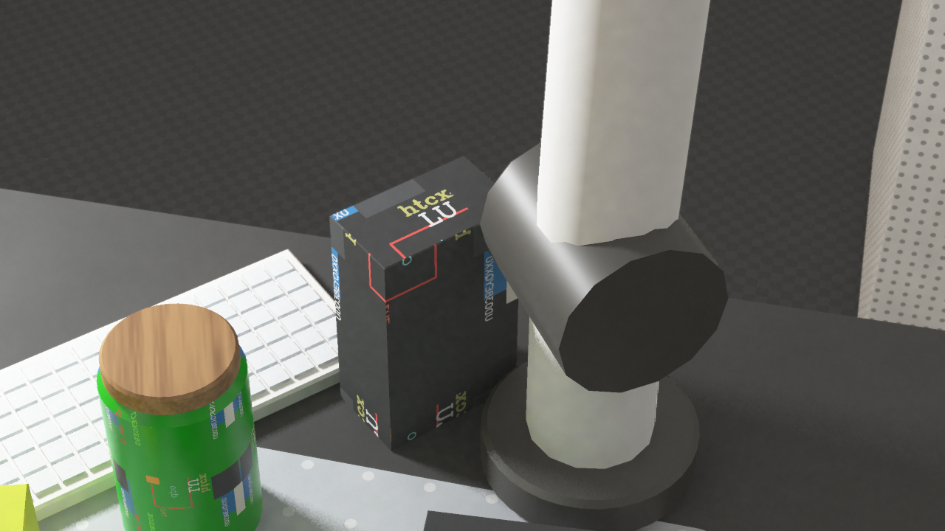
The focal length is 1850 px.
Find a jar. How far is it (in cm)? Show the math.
Pixel: (179, 422)
Edges: (105, 428), (253, 412)
Size in pixels = √((253 − 105)² + (428 − 412)²) = 149 px
Real size ≈ 8.7 cm
Depth = focal length × real size ÷ size in pixels = 1850 × 8.7 ÷ 149 = 108.0 cm
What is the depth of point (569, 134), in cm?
101.2
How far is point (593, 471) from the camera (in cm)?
117.4
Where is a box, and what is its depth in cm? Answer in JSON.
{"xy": [420, 304], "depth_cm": 116.3}
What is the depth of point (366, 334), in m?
1.187
